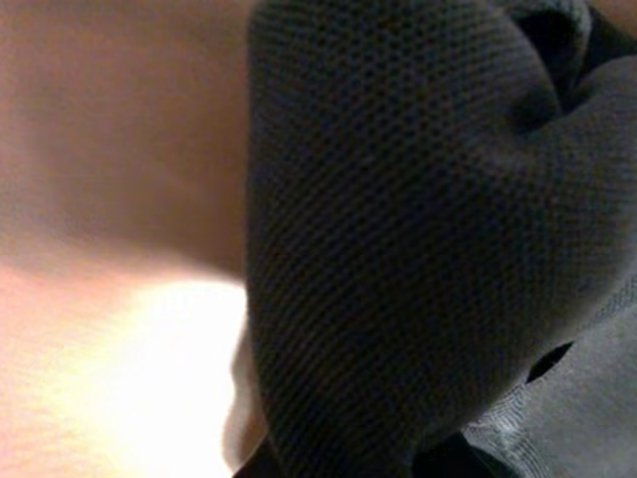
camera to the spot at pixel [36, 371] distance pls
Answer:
About 4.5 in.
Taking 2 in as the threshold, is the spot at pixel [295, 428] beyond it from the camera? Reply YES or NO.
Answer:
YES.
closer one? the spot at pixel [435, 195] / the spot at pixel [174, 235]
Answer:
The spot at pixel [435, 195] is closer.
